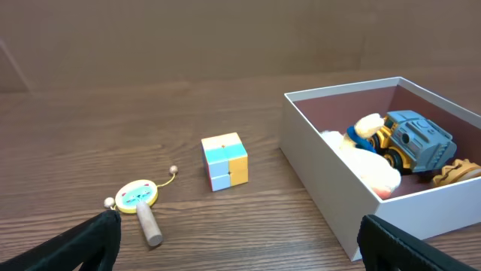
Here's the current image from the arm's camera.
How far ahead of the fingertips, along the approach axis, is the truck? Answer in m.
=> 0.181 m
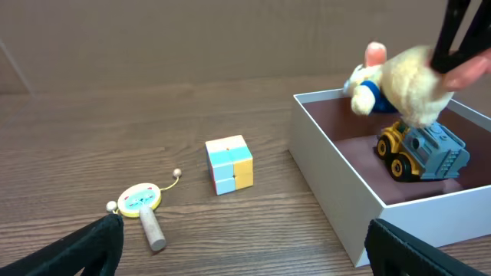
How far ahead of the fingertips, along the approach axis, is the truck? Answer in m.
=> 0.180 m
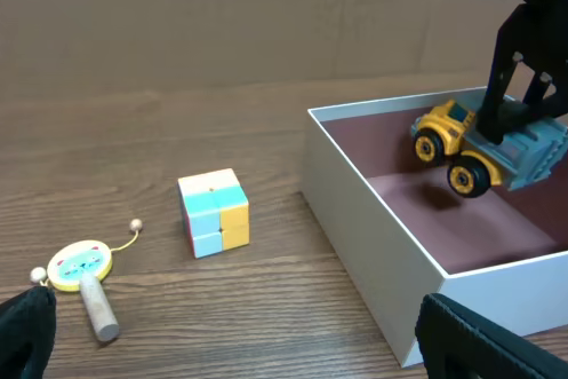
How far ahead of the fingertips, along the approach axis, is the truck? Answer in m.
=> 0.184 m
